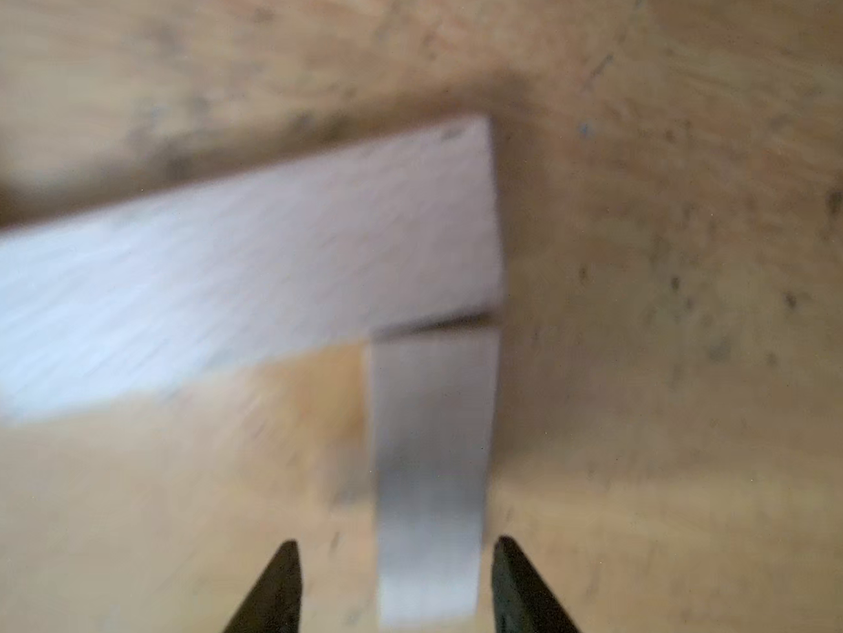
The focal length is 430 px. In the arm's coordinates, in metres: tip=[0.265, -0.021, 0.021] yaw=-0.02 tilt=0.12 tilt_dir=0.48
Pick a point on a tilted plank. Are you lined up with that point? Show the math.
Tilted plank: at (215, 268)
Going straight down, the gripper lands at: (386, 554)
Error right in the picture ≈ -0.028 m
Error up in the picture ≈ 0.063 m
Picture right, in the arm's axes = (cos(yaw), sin(yaw)) = (cos(-0.02), sin(-0.02)) = (1.000, -0.020)
Picture up, in the arm's axes = (-sin(yaw), cos(yaw)) = (0.020, 1.000)
Move = error right * picture right + error up * picture up = -0.028 * (1.000, -0.020) + 0.063 * (0.020, 1.000) = (-0.027, 0.064) m
Goal = tip + move = (0.265, -0.021) + (-0.027, 0.064) = (0.238, 0.043) m
Distance to move = sqrt((-0.027)^2 + 0.064^2) = 0.069 m
Lined up (within 0.02 m)? 0.069 >= 0.02, so no
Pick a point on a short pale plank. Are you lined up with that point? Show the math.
Short pale plank: at (430, 470)
Going straight down, the gripper lands at: (386, 554)
Error right in the picture ≈ 0.009 m
Error up in the picture ≈ 0.023 m
Picture right, in the arm's axes = (cos(yaw), sin(yaw)) = (cos(-0.02), sin(-0.02)) = (1.000, -0.020)
Picture up, in the arm's axes = (-sin(yaw), cos(yaw)) = (0.020, 1.000)
Move = error right * picture right + error up * picture up = 0.009 * (1.000, -0.020) + 0.023 * (0.020, 1.000) = (0.009, 0.023) m
Goal = tip + move = (0.265, -0.021) + (0.009, 0.023) = (0.274, 0.002) m
Distance to move = sqrt(0.009^2 + 0.023^2) = 0.025 m
Lined up (within 0.02 m)? 0.025 >= 0.02, so no
